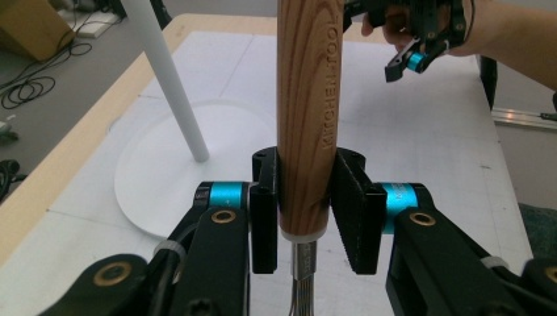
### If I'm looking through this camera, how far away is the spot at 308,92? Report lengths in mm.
about 89 millimeters

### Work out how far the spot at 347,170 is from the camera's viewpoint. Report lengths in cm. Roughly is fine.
about 9 centimeters

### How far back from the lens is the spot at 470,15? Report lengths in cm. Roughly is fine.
about 26 centimeters

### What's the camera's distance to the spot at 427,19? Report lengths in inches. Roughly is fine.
about 10 inches

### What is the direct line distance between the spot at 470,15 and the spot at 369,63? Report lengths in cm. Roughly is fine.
about 20 centimeters

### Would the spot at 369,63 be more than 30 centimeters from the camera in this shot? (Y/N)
Y

